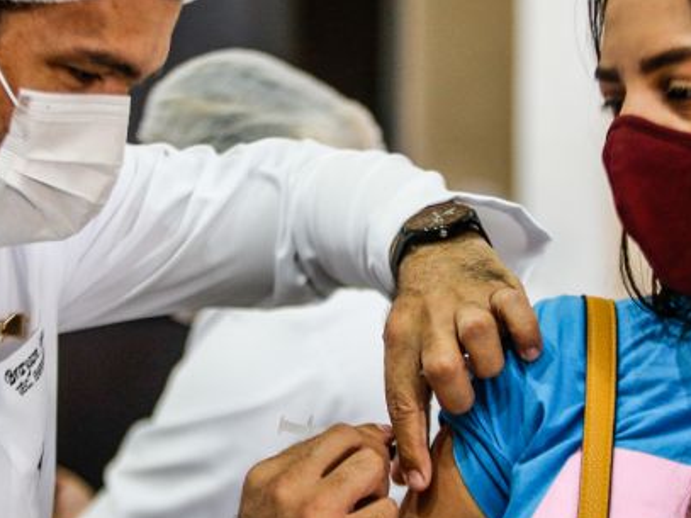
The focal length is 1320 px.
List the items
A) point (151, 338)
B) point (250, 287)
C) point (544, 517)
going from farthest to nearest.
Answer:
point (151, 338) > point (250, 287) > point (544, 517)

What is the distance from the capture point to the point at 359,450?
4.14 feet

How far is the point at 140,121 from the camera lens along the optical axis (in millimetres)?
1895

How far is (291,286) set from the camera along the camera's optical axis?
158 centimetres

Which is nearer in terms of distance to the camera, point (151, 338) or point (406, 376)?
point (406, 376)

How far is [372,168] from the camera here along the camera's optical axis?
1529 millimetres

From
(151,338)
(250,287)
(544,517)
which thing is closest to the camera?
(544,517)

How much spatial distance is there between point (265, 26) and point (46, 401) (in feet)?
2.52

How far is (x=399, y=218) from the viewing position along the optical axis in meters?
1.43

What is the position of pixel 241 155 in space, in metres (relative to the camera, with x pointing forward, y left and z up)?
(1.62, 0.13, 0.13)

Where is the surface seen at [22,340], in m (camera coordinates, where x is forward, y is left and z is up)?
(1.42, 0.35, -0.09)

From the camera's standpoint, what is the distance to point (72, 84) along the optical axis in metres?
1.25

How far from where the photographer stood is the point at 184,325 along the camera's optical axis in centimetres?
215

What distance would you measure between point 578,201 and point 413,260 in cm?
97

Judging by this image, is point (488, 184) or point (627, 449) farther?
point (488, 184)

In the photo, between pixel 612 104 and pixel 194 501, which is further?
pixel 194 501

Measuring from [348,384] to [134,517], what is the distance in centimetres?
38

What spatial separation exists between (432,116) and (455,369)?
1.20 metres

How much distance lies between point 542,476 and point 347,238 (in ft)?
1.30

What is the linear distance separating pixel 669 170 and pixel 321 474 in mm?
423

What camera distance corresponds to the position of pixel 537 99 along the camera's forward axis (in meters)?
2.31

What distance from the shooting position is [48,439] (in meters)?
1.48

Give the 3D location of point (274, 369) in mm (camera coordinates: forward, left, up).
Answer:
(1739, 94, -145)
